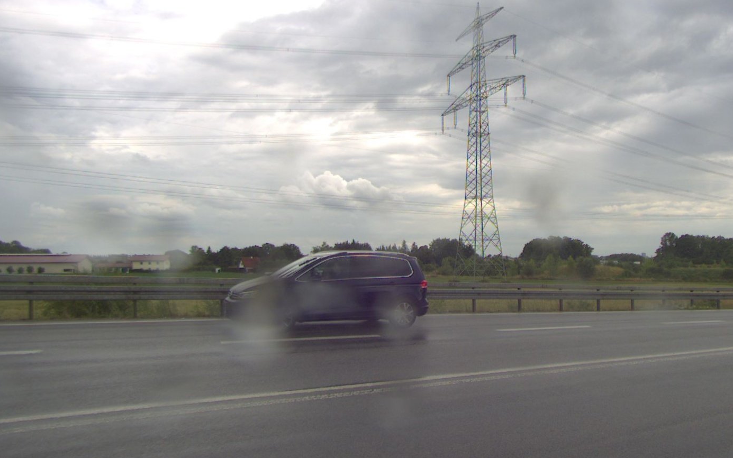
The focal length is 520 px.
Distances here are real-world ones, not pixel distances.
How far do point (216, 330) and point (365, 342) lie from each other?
3.05m

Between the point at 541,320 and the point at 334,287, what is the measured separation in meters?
5.69

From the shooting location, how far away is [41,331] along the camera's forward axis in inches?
368

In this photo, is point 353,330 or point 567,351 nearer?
point 567,351

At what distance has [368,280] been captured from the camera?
11134 millimetres

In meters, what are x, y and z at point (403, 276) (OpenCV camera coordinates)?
(0.84, 1.03, 11.49)

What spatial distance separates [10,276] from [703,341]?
562 inches

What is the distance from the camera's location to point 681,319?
13.2m

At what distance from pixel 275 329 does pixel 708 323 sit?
35.9 ft

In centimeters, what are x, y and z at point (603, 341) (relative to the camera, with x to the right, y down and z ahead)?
(439, 200, 923)

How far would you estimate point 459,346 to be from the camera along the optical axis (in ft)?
27.9

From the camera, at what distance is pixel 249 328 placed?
10.3m

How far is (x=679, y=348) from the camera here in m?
8.65

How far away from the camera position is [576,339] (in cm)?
953

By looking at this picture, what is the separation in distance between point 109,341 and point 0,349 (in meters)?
1.35

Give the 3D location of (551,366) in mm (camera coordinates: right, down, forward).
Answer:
(2591, 1853, 7029)

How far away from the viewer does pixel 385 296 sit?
11.3 m

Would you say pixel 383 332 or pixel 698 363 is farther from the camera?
pixel 383 332

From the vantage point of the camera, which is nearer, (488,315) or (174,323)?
(174,323)

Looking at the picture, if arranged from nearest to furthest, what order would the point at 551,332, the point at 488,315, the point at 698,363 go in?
1. the point at 698,363
2. the point at 551,332
3. the point at 488,315

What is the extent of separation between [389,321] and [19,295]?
7870mm

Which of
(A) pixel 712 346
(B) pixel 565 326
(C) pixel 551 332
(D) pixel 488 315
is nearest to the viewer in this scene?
(A) pixel 712 346

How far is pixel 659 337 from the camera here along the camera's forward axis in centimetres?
1006
